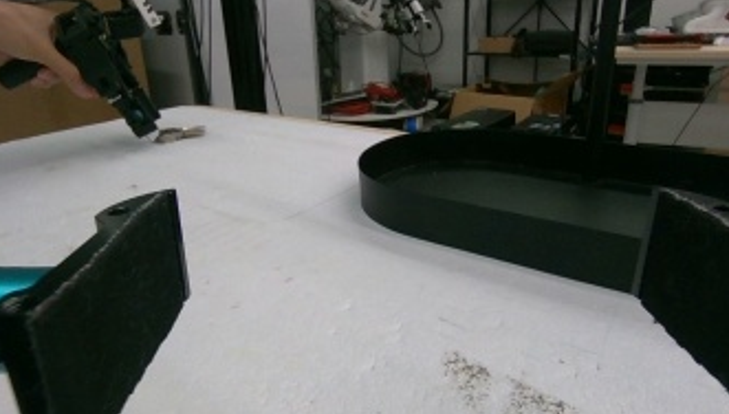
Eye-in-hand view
What's nearer the camera in this picture, the spot at x=254, y=271 or the spot at x=441, y=327?
the spot at x=441, y=327
From this vantage point, how far off is the spot at x=448, y=291?
around 24.1 centimetres
What depth does the camera see the spot at x=494, y=157 at?
around 39.9 centimetres
Which is more close to camera, the spot at x=362, y=340 or the spot at x=212, y=29?
the spot at x=362, y=340
